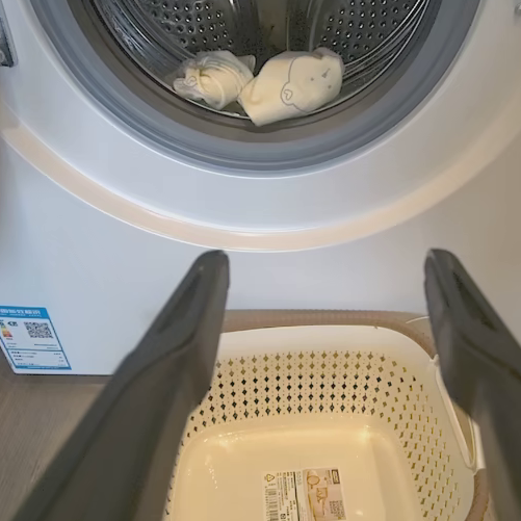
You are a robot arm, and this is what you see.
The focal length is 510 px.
**Question:** will need to grip the smaller pale cloth at pixel <294, 84>, how wide is it
(Unit: meters)
**Answer:** 0.060 m

**Question:** how big is the smaller pale cloth at pixel <294, 84> lengthwise
(Unit: meters)
**Answer:** 0.101 m

**Question:** How far is the warning sticker at pixel <304, 493> away from the smaller pale cloth at pixel <294, 84>? (Unit: meters)
**Answer:** 0.417 m

